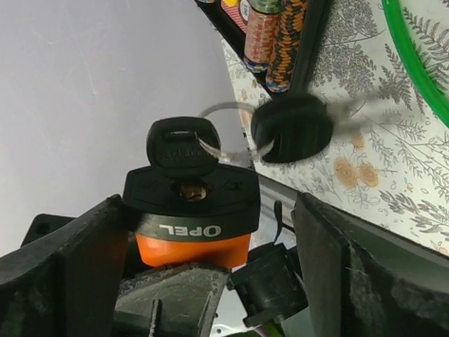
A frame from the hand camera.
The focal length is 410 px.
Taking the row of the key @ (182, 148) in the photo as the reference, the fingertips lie below it.
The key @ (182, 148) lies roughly 0.034 m from the fingertips.
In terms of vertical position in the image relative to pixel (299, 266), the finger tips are further up.
